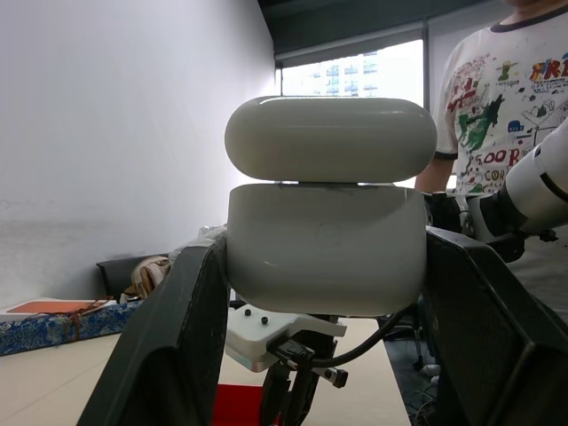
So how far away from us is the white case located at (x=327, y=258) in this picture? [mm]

About 85 mm.

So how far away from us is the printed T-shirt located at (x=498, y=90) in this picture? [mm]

About 710 mm.

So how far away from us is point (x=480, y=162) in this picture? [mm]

About 743 mm.

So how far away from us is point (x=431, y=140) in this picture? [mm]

About 82 mm.

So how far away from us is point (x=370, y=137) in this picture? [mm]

About 79 mm.

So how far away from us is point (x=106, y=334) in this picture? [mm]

About 690 mm.

